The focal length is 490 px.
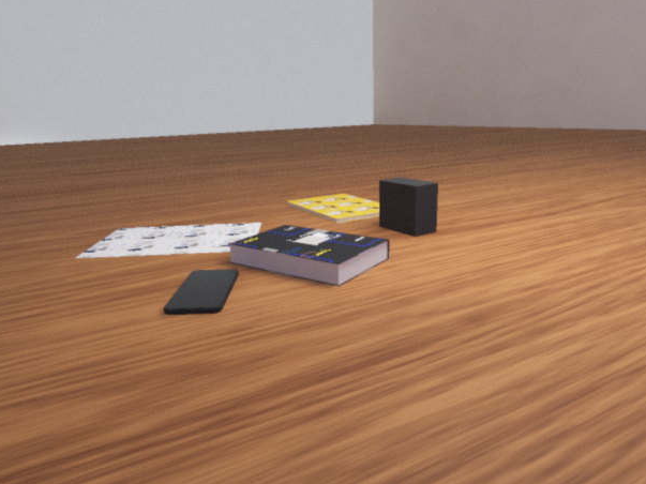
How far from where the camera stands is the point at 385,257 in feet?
2.47

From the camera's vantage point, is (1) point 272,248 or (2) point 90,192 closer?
(1) point 272,248

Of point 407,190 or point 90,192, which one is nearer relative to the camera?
point 407,190

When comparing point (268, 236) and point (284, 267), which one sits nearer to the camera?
point (284, 267)

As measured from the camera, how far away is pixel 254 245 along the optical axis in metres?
0.74

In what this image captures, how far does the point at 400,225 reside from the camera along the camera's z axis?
90.9 cm

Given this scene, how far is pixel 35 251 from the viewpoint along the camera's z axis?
868 millimetres

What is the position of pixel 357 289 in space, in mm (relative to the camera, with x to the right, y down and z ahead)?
(45, 62, 637)

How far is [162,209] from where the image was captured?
3.963 ft

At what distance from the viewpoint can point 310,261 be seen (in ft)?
2.20

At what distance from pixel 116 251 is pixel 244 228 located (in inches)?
9.73

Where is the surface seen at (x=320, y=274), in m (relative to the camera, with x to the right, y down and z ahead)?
(-0.003, 0.045, 0.666)

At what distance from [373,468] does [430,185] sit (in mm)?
627

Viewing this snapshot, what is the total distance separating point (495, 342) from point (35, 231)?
0.94 meters

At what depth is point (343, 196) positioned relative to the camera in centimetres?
124.7

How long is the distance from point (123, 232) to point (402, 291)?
0.62 m

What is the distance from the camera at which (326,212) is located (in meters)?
1.06
